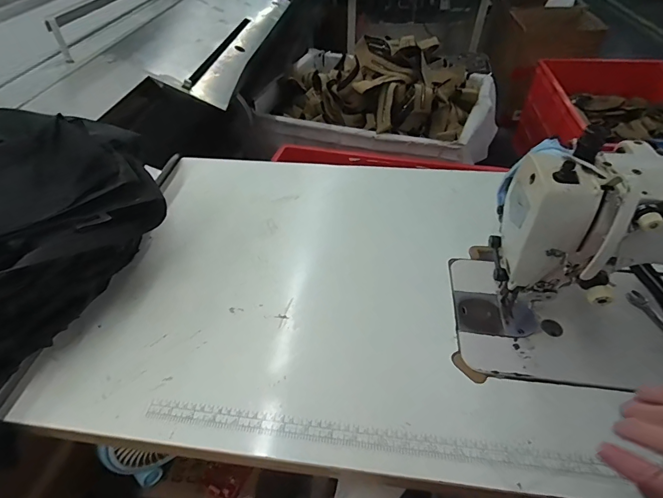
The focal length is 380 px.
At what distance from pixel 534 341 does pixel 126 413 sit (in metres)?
0.480

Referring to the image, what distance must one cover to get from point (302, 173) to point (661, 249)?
0.519 metres

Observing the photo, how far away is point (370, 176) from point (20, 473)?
0.859 meters

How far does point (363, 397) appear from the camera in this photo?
466mm

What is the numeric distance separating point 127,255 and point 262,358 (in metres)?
0.223

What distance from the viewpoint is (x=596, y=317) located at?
0.499m

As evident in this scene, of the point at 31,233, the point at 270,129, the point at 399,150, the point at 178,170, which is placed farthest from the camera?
the point at 270,129

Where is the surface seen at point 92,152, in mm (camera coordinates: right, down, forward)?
(-297, -120, 467)

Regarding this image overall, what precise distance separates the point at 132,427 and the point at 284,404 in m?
0.162

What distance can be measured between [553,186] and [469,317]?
21.9cm

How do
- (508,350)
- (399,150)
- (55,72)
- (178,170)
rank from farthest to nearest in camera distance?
(399,150)
(55,72)
(178,170)
(508,350)

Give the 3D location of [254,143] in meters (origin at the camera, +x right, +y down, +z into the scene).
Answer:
(-0.306, -0.418, 1.508)

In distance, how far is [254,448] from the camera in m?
0.386

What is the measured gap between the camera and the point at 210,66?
1324 mm

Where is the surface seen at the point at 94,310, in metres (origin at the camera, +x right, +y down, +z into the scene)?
(-0.326, 0.084, 0.518)

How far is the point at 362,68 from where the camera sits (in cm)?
152.2

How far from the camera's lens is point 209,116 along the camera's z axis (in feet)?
4.647

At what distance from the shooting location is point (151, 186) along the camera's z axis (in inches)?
18.78

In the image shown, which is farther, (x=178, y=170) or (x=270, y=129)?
(x=270, y=129)

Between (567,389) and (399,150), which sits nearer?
(567,389)

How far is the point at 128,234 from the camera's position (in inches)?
18.88

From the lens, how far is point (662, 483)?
235 mm
